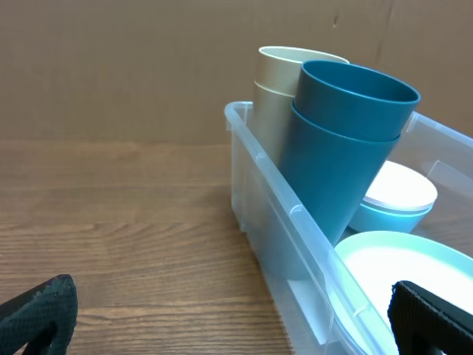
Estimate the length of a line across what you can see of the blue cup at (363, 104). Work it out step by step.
Physical size: about 8.0 cm
Opposite edges: (298, 82), (407, 119)
Size in the image = sqrt((407 - 298)^2 + (119 - 82)^2) = 115 px
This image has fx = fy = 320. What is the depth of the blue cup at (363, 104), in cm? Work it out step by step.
Depth = focal length * physical size / size in the image = 320 * 8.0 / 115 = 22.3 cm
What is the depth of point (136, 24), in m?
0.508
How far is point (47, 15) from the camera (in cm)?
48.3
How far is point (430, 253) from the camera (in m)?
0.343
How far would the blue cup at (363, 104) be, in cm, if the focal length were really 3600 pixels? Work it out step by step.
Depth = focal length * physical size / size in the image = 3600 * 8.0 / 115 = 250.4 cm
